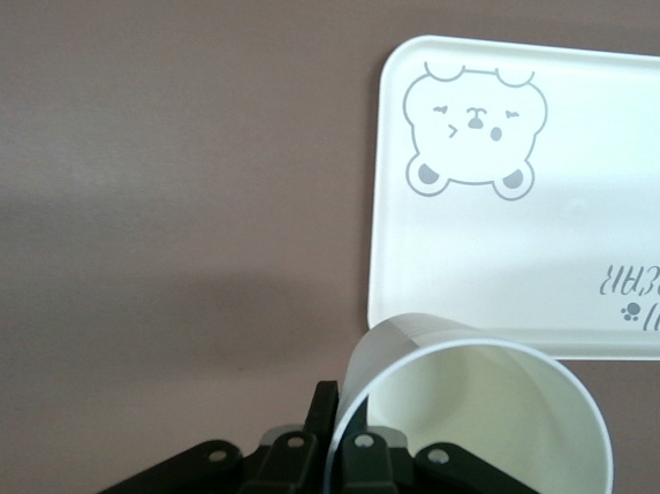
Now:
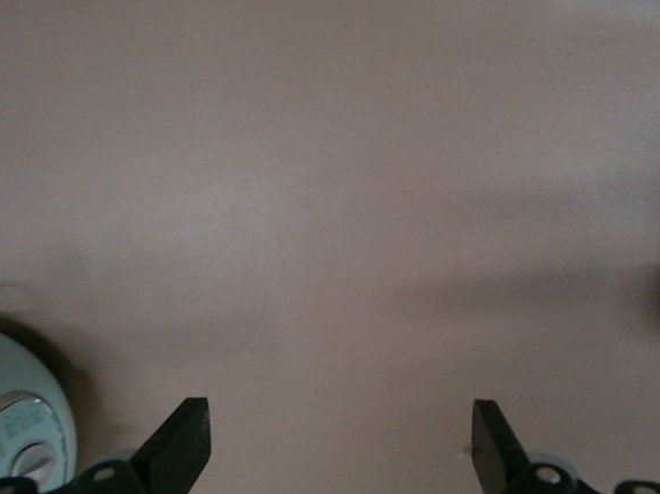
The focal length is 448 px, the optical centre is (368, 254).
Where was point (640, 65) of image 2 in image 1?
out of view
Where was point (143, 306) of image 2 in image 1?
out of view
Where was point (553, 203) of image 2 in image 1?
[210, 128]
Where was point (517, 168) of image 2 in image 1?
[158, 72]
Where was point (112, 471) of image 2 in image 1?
on the gripper
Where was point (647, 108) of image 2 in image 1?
[345, 9]
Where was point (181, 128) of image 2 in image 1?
out of view
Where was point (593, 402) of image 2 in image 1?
[264, 403]
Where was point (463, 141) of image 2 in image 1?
[75, 20]
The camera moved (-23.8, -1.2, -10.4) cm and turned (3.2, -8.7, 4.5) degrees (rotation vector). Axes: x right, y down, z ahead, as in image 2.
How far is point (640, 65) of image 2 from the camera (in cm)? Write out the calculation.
Match in image 1: out of view, so can't triangulate
Depth by eye ~ 40.3 cm
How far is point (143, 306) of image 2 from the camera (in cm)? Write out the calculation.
Match in image 1: out of view, so can't triangulate
Depth by eye ~ 44.5 cm
